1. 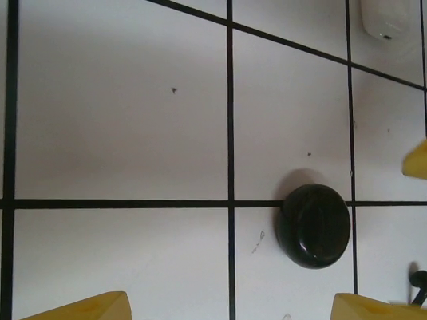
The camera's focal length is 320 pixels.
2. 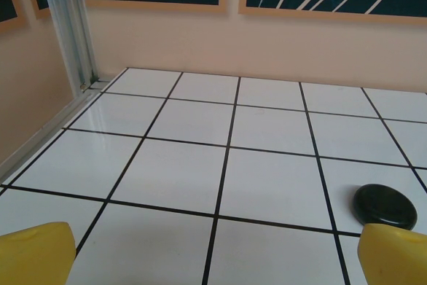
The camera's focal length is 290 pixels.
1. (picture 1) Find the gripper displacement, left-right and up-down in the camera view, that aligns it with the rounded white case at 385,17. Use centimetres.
right: 11.4, then up: 8.6
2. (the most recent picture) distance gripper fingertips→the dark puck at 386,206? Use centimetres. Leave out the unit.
21.0
